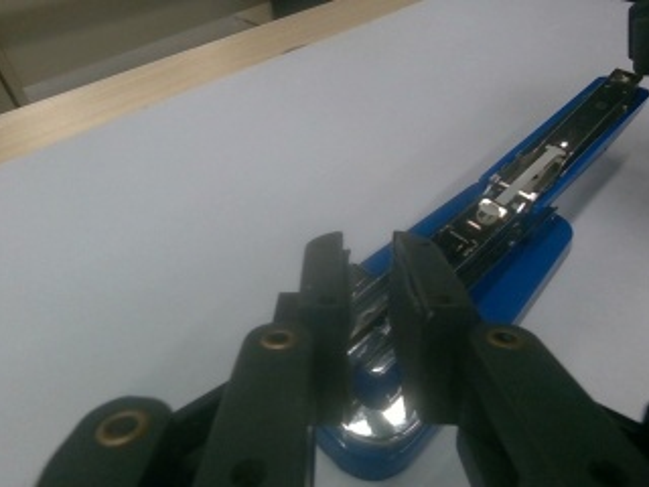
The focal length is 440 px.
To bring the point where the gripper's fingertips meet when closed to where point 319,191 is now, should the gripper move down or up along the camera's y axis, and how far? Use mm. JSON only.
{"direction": "up", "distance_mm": 32}

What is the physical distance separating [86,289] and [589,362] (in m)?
0.187

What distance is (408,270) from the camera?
0.302 ft

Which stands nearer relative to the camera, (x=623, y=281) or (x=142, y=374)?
(x=142, y=374)

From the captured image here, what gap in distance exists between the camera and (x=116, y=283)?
6.88 inches

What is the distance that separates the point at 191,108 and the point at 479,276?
19.9 cm

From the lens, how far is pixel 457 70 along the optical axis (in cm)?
29.8

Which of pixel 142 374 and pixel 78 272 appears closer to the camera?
pixel 142 374

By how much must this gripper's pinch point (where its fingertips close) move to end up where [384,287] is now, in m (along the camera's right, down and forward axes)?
(0.009, 0.006, 0.021)

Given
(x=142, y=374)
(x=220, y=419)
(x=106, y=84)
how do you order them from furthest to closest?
(x=106, y=84)
(x=142, y=374)
(x=220, y=419)

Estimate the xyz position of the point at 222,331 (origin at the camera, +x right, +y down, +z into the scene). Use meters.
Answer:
(-0.037, 0.032, 0.160)

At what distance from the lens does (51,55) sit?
46.46 inches

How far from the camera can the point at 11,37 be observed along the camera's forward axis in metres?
1.093

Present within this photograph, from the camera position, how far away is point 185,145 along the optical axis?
0.239 metres

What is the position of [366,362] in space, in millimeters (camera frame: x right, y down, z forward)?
(11, 32, 117)

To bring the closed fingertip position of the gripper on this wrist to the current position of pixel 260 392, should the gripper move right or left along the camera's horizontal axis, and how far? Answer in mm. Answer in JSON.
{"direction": "left", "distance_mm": 18}

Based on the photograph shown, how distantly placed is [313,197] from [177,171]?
0.073 metres

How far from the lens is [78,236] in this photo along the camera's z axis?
7.56 inches

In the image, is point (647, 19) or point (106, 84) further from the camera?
point (106, 84)

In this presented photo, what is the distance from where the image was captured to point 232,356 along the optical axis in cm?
15.3

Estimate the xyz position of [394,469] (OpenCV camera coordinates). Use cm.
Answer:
(2.0, 6.4, 12.5)

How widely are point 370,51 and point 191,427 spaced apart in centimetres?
30.7

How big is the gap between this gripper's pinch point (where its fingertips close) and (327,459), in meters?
0.059

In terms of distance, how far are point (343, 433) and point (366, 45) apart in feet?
0.934

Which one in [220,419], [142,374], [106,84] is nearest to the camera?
[220,419]

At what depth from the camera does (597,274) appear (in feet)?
0.577

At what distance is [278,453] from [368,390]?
7.7 cm
